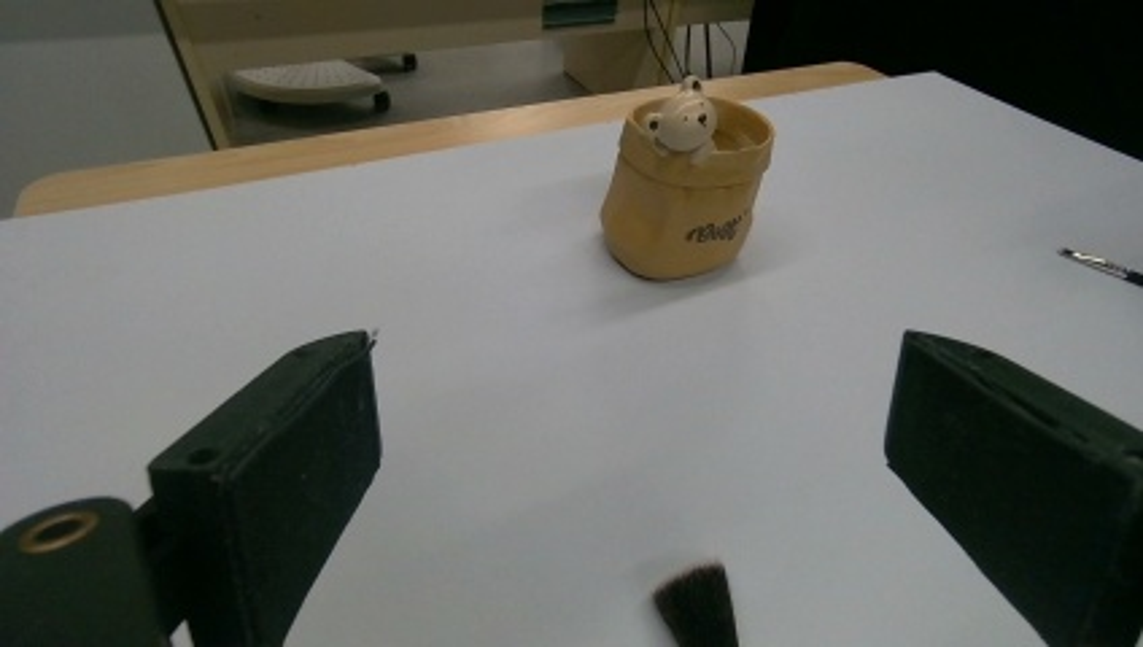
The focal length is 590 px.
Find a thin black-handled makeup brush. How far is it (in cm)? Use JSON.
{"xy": [691, 597], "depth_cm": 19.5}
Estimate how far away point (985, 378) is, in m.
0.076
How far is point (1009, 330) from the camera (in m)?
0.314
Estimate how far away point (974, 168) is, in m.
0.455
